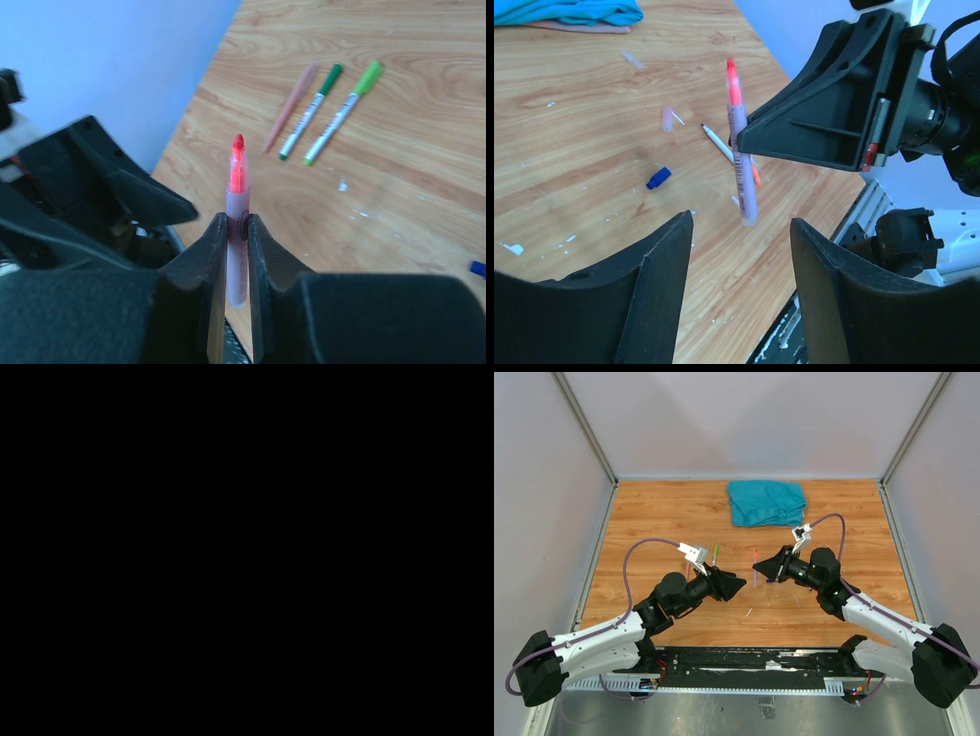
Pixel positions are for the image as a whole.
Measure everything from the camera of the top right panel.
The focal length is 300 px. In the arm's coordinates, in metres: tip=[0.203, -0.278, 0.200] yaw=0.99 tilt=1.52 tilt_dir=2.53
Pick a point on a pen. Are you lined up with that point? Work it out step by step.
Pen: pixel (741, 155)
Spot straight below the gripper: (622, 300)
Gap right in the picture ≈ 0.001 m
Gap up in the picture ≈ 0.046 m
Picture right, in the arm's axes = (cos(yaw), sin(yaw)) = (cos(0.99), sin(0.99)) = (0.549, 0.836)
Picture up, in the arm's axes = (-sin(yaw), cos(yaw)) = (-0.836, 0.549)
Move = gap right * picture right + gap up * picture up = 0.001 * (0.549, 0.836) + 0.046 * (-0.836, 0.549) = (-0.038, 0.026) m
New position = tip + move = (0.203, -0.278) + (-0.038, 0.026) = (0.165, -0.252) m
Length of the move = sqrt((-0.038)^2 + 0.026^2) = 0.046 m
Lined up (within 0.02 m)? 0.046 >= 0.02, so no
